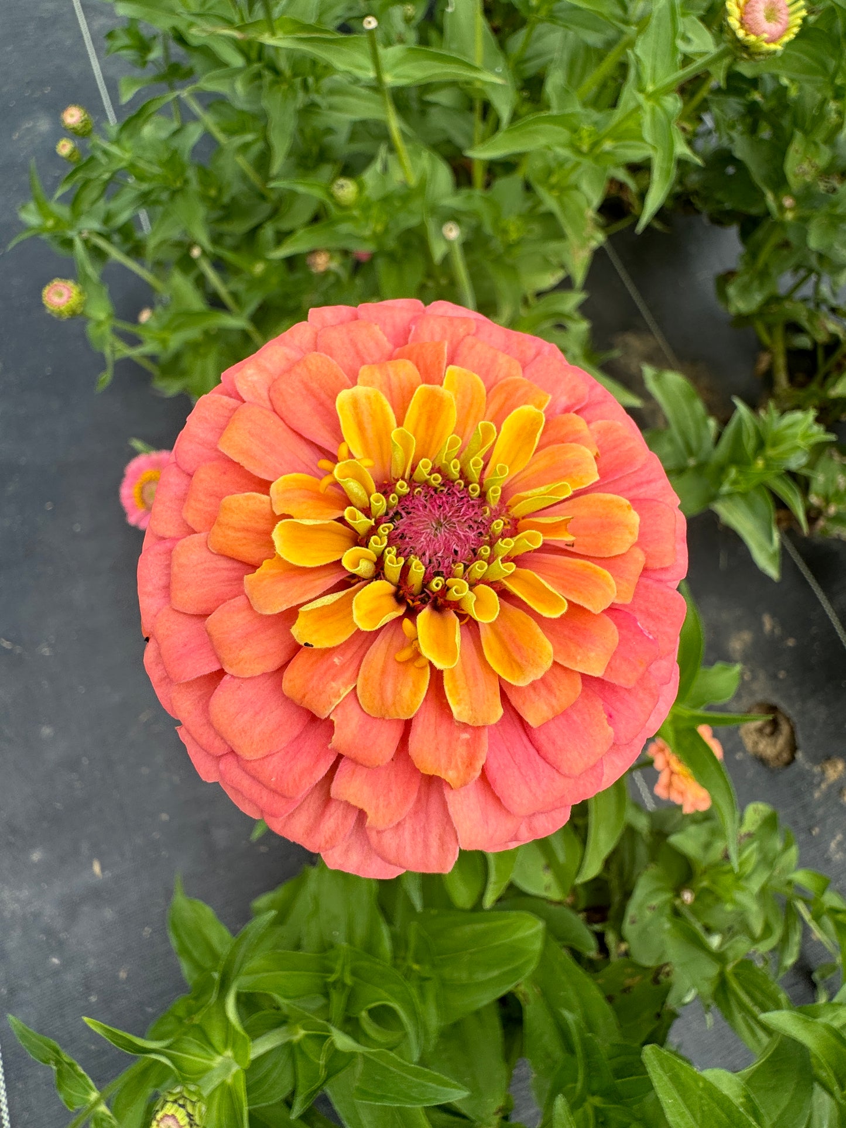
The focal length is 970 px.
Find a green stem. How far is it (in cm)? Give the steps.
Position in the image: (390, 112)
Edge pixels: (368, 27), (411, 187)
Size in pixels = √((411 - 368)² + (187 - 27)²) = 166 px
True size ≈ 4.8 cm
Depth = focal length · true size / size in pixels = 970 · 4.8 / 166 = 28.0 cm
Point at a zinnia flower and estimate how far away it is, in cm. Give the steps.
Position in the image: (410, 588)
Edge pixels: (383, 304), (441, 867)
Size in pixels = √((441 - 383)² + (867 - 304)²) = 566 px
True size ≈ 11.6 cm
Depth = focal length · true size / size in pixels = 970 · 11.6 / 566 = 19.9 cm
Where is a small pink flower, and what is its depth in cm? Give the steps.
Position in the image: (680, 774)
Edge pixels: (684, 812), (701, 724)
Size in pixels = √((701 - 684)² + (812 - 724)²) = 90 px
True size ≈ 2.8 cm
Depth = focal length · true size / size in pixels = 970 · 2.8 / 90 = 30.2 cm
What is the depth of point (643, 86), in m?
0.248
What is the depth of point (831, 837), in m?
0.387
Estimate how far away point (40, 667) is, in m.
0.390
